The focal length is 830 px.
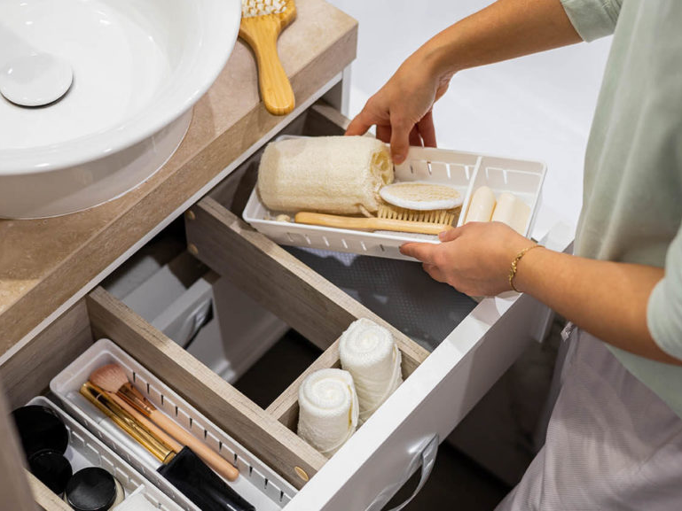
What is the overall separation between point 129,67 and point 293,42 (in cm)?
22

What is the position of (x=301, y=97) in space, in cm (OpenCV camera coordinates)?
(-5, -20, 104)

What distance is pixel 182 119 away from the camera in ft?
2.84

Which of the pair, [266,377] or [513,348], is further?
[266,377]

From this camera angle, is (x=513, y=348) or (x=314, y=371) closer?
(x=314, y=371)

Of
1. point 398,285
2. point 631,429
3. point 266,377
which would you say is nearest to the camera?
point 631,429

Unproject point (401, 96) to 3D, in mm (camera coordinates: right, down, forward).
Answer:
(73, -192, 993)

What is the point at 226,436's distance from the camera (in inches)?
37.3

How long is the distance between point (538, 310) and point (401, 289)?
193 mm

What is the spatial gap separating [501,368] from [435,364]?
0.29m

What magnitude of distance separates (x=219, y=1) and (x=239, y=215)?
41 centimetres

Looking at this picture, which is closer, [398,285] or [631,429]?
[631,429]

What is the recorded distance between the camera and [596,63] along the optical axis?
5.83ft

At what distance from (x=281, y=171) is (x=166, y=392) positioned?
295mm

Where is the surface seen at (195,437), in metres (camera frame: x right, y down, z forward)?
(-0.17, 0.22, 1.00)

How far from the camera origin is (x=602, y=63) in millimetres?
1770

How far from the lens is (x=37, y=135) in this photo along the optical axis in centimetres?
83

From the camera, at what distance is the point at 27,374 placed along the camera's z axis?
38.9 inches

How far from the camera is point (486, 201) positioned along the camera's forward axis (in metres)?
0.98

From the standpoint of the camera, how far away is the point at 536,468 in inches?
39.1

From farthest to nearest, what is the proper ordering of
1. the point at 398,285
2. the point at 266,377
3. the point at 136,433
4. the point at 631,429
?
the point at 266,377 > the point at 398,285 > the point at 136,433 > the point at 631,429

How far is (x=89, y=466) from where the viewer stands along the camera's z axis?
3.30 feet

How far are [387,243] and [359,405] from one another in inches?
7.6
